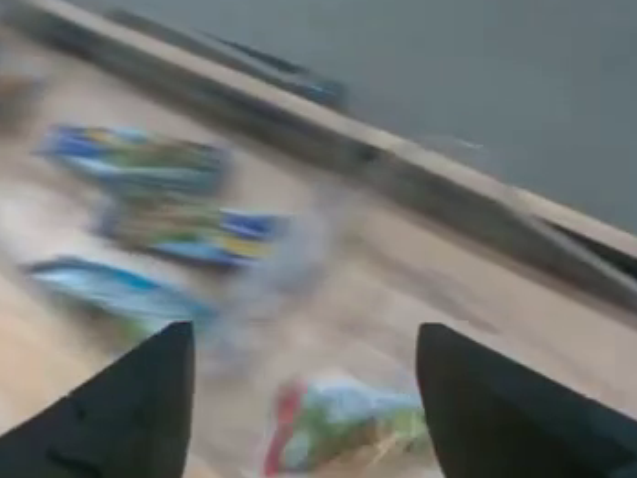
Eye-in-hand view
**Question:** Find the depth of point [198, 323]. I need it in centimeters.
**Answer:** 32.8

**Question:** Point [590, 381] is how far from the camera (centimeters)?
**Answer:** 32.2

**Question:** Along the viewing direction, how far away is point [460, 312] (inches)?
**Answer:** 13.5

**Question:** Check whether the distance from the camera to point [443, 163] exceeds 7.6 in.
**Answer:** Yes.

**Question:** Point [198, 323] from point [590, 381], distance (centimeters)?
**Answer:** 20.8

